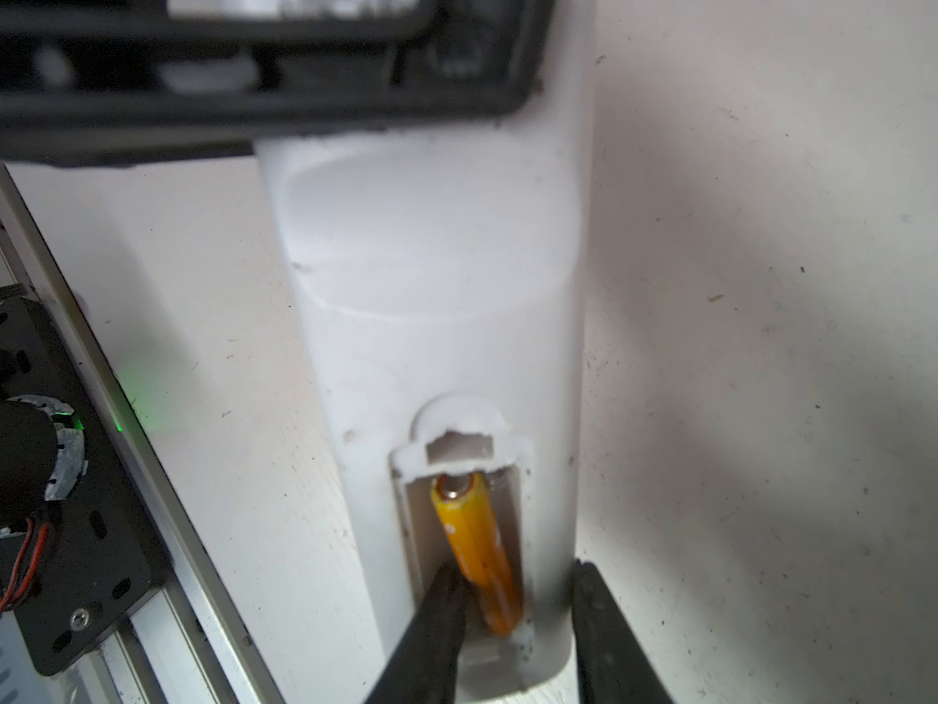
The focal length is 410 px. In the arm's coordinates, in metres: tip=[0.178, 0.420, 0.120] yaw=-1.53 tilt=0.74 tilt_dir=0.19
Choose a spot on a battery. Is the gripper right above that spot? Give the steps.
Battery: at (462, 501)
Spot straight below the gripper: (513, 582)
Gap right in the image ≈ -0.006 m
Gap up in the image ≈ 0.019 m
Image right, in the arm's axes = (cos(yaw), sin(yaw)) = (cos(-1.53), sin(-1.53)) = (0.041, -0.999)
Image up, in the arm's axes = (-sin(yaw), cos(yaw)) = (0.999, 0.041)
Move = gap right × image right + gap up × image up = -0.006 × (0.041, -0.999) + 0.019 × (0.999, 0.041) = (0.019, 0.007) m
New position = tip + move = (0.178, 0.420) + (0.019, 0.007) = (0.197, 0.427) m
Distance to move = √(0.019² + 0.007²) = 0.02025 m
Lined up (within 0.02 m)? 0.02025 ≥ 0.02, so no
